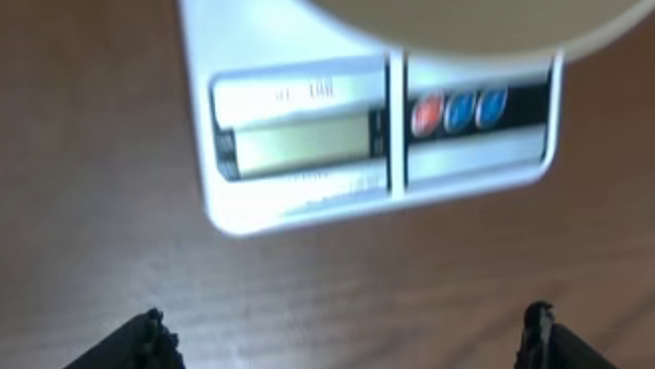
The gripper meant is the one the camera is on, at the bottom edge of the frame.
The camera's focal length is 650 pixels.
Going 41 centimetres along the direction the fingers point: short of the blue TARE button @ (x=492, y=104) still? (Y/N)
N
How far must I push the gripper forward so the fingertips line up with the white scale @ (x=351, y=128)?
about 0.150 metres
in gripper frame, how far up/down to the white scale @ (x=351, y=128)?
down: 0.036 metres
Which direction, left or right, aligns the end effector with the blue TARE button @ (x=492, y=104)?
right
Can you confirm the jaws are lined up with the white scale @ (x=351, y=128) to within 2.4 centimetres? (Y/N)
N
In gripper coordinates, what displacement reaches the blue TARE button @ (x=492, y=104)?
right: 0.057 metres, down: 0.035 metres and forward: 0.170 metres
